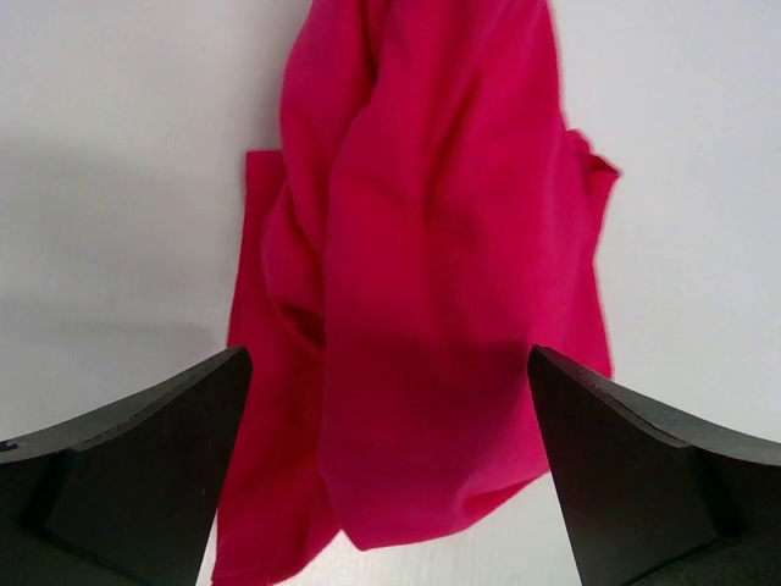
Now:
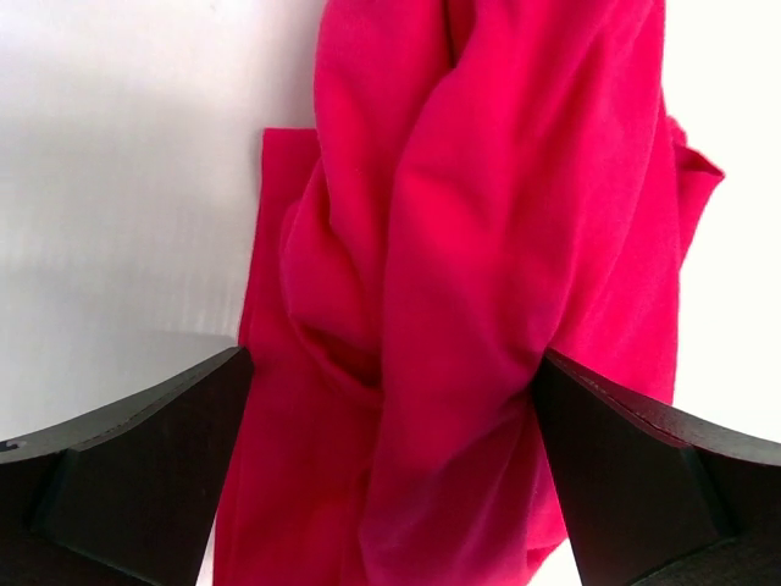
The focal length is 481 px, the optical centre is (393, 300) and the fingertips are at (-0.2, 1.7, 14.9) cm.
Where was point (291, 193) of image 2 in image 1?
[269, 202]
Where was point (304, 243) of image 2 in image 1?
[278, 241]
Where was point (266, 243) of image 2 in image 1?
[251, 243]
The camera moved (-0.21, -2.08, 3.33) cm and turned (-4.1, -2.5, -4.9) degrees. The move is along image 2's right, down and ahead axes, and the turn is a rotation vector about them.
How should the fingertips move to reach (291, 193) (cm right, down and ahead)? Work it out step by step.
Same point in image 1: (269, 202)
Lens distortion: small
With the camera's turn undone = (269, 202) rotated by (4.1, 2.5, 4.9) degrees = (299, 157)
Disparity in y = 157 − 193 = -36 px
Pixels from centre = 157 − 300 = -143 px
Depth = (focal length × move down − pixels from centre × move ahead) / disparity = (481 × (-2.08) − (-143) × 3.33) / (-36) = (-1000.48 − (-476.19)) / (-36) = -524.29 / (-36) = 14.6 cm
Right of the camera = (x − centre x) × depth / focal length = (291 − 393) × 14.6 / 481 = -3.1 cm
Down from the camera = (y − centre y) × depth / focal length = (193 − 300) × 14.6 / 481 = -3.2 cm
Offset = (right, down, depth) − fingertips = (-3.1, -3.2, 14.6) − (-0.2, 1.7, 14.9) = (-2.9, -4.9, -0.3) cm
Between the fingers? no
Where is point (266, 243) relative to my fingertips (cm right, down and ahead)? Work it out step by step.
Same point in image 1: (251, 243)
Lens distortion: small
With the camera's turn undone = (251, 243) rotated by (4.1, 2.5, 4.9) degrees = (279, 198)
Disparity in y = 198 − 243 = -45 px
Pixels from centre = 198 − 300 = -102 px
Depth = (focal length × move down − pixels from centre × move ahead) / disparity = (481 × (-2.08) − (-102) × 3.33) / (-45) = (-1000.48 − (-339.66)) / (-45) = -660.82 / (-45) = 14.7 cm
Right of the camera = (x − centre x) × depth / focal length = (266 − 393) × 14.7 / 481 = -3.9 cm
Down from the camera = (y − centre y) × depth / focal length = (243 − 300) × 14.7 / 481 = -1.7 cm
Offset = (right, down, depth) − fingertips = (-3.9, -1.7, 14.7) − (-0.2, 1.7, 14.9) = (-3.7, -3.4, -0.2) cm
Between the fingers? no
